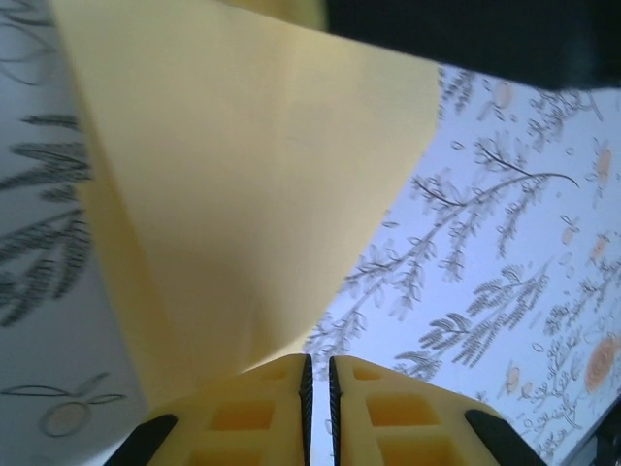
Which one's nearer, the spot at pixel (348, 113) or the spot at pixel (512, 149)?
=> The spot at pixel (348, 113).
Would you say the spot at pixel (507, 320) or the spot at pixel (294, 275) is farther from the camera?
=> The spot at pixel (507, 320).
How far does the spot at pixel (512, 149) sit from the spot at pixel (507, 320) in m?
=> 0.077 meters.
Relative to the camera, is the spot at pixel (222, 159) farther off than the spot at pixel (213, 416)?
=> Yes.
Not the pixel distance, the real one: how far is the spot at pixel (213, 416) from the spot at pixel (348, 113) in m?
=> 0.079 meters.
What is the depth value of the spot at pixel (289, 229) in m?
=> 0.101 meters.
What's the straight distance from the spot at pixel (222, 159) over to the spot at pixel (294, 275) in m?
=> 0.037 meters.
